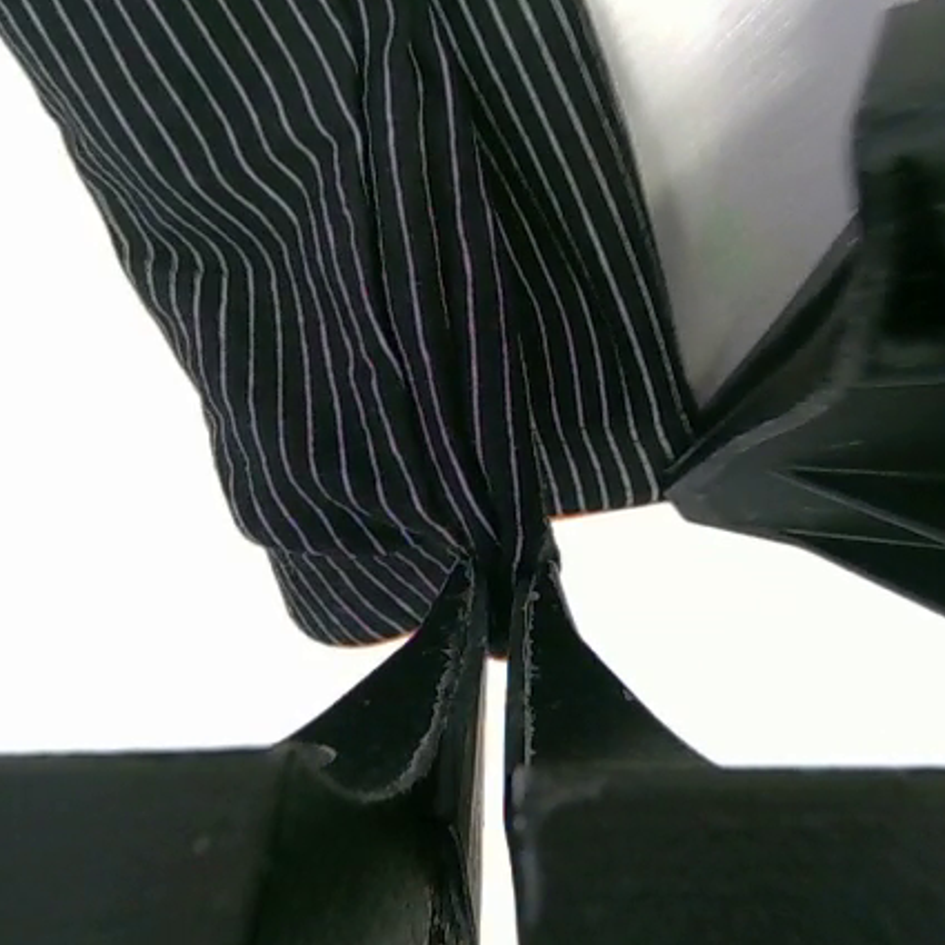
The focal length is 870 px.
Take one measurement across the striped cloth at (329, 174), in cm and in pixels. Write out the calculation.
Real span ≈ 10.4 cm
Edge pixels: (130, 279), (593, 37)
Span in pixels = √((593 - 130)² + (279 - 37)²) = 522 px
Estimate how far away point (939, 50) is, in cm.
7.8
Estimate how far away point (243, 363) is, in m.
0.171
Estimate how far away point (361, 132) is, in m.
0.154
